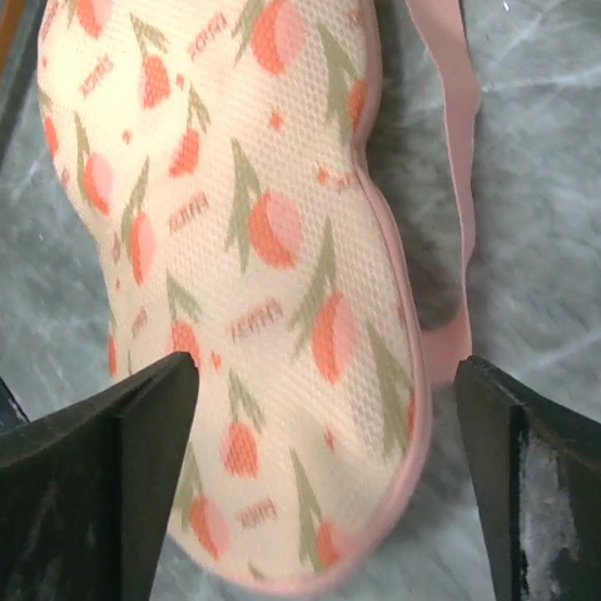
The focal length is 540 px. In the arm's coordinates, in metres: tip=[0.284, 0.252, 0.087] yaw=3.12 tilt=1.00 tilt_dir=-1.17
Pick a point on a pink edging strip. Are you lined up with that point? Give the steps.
Pink edging strip: pixel (457, 188)
Where the gripper would land if lowered straight down: (384, 356)
Offset right in the picture ≈ 0.007 m
Offset up in the picture ≈ 0.062 m
Picture right, in the arm's axes = (cos(yaw), sin(yaw)) = (cos(3.12), sin(3.12)) = (-1.000, 0.022)
Picture up, in the arm's axes = (-sin(yaw), cos(yaw)) = (-0.022, -1.000)
Move = offset right * picture right + offset up * picture up = 0.007 * (-1.000, 0.022) + 0.062 * (-0.022, -1.000) = (-0.008, -0.062) m
New position = tip + move = (0.284, 0.252) + (-0.008, -0.062) = (0.276, 0.190) m
Length of the move = sqrt((-0.008)^2 + (-0.062)^2) = 0.063 m
Lined up (within 0.02 m)? 0.063 >= 0.02, so no
